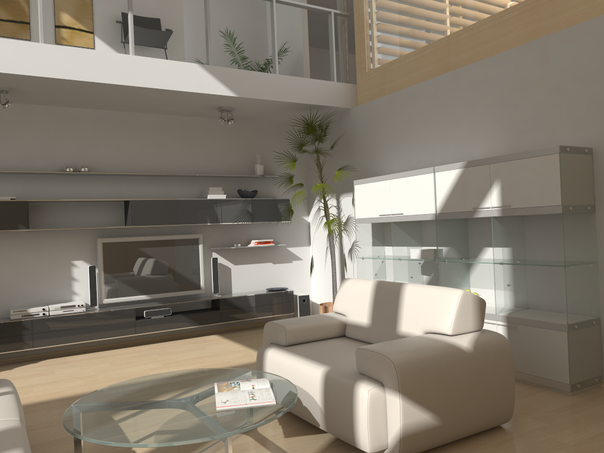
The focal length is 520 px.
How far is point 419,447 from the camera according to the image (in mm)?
2733

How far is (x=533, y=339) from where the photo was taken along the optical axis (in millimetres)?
3893

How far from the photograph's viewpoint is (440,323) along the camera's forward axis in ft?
10.2

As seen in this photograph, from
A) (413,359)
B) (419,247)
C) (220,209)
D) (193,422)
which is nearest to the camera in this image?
(193,422)

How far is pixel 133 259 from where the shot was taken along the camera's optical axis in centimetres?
601

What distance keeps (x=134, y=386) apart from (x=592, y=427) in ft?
8.88

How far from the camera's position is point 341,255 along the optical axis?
6677 millimetres

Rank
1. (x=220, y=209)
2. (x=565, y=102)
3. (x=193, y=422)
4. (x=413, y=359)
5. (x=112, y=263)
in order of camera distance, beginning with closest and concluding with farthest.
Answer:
(x=193, y=422)
(x=413, y=359)
(x=565, y=102)
(x=112, y=263)
(x=220, y=209)

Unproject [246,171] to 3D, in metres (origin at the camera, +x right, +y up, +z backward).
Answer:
(-0.72, 0.72, -6.87)

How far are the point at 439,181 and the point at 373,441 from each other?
2.61 metres

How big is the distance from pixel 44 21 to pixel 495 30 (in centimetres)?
466

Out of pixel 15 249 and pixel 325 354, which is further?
pixel 15 249

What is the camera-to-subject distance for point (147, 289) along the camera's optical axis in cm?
608

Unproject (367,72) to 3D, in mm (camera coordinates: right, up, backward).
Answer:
(787, 1839, -6262)

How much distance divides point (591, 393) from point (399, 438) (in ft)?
6.12

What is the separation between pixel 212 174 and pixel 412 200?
261 cm

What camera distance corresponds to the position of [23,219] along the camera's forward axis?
526 centimetres

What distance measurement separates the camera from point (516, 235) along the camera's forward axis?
4.32 meters

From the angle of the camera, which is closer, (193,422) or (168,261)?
(193,422)

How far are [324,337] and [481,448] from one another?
1321 mm

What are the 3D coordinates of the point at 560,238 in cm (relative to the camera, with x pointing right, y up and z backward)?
(203, -9, -411)

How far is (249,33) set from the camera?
8.16 m
